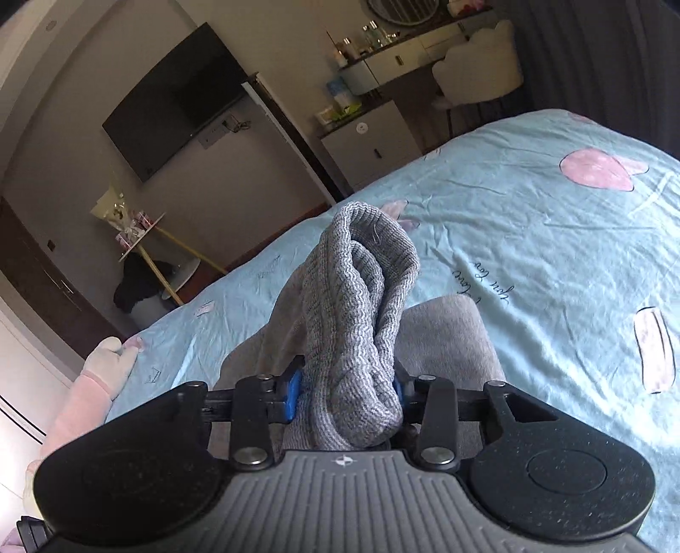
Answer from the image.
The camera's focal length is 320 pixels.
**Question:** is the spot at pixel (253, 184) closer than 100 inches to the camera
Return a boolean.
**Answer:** True

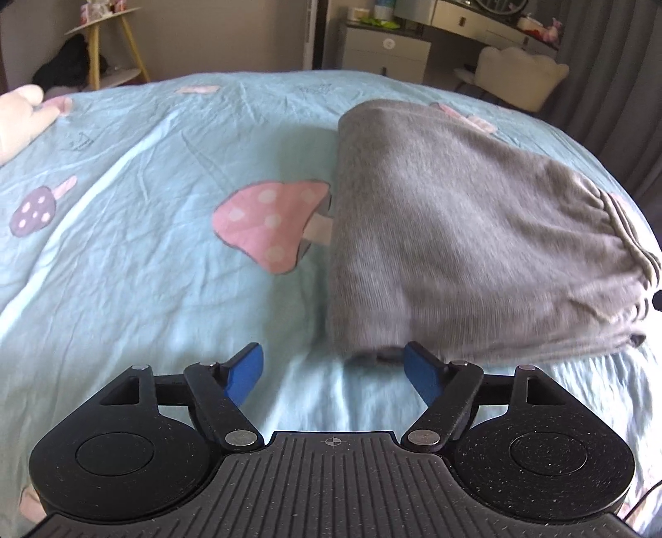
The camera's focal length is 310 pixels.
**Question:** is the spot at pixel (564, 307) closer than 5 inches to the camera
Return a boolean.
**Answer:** False

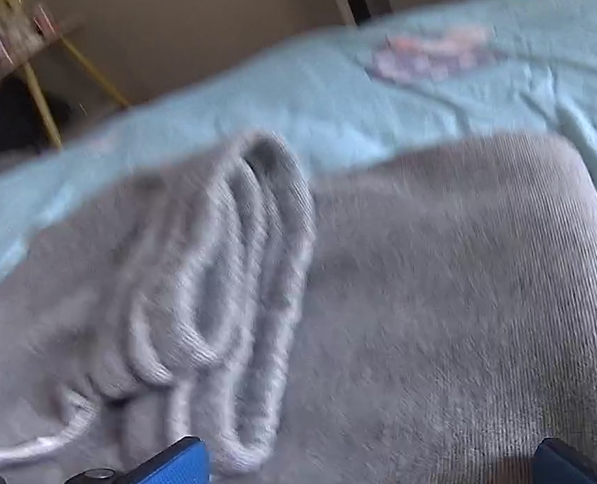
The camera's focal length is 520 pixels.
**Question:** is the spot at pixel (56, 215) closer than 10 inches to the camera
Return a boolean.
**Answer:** False

